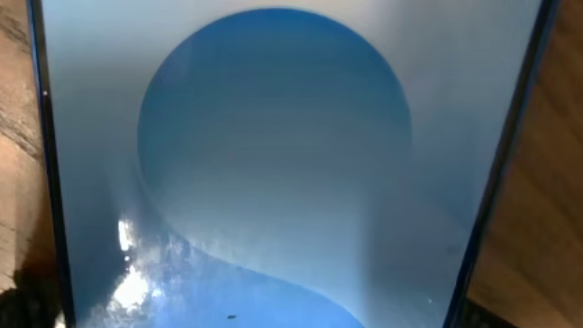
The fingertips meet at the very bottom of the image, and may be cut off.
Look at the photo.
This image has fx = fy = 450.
From the wrist cam's point of view, where is the phone at column 285, row 53 relative to the gripper's aim, horizontally and vertically (mm)? Number only. Count right and up as positive.
(8, 57)
What distance separates the phone at column 285, row 53 from the camera (mm)? Number only.
68
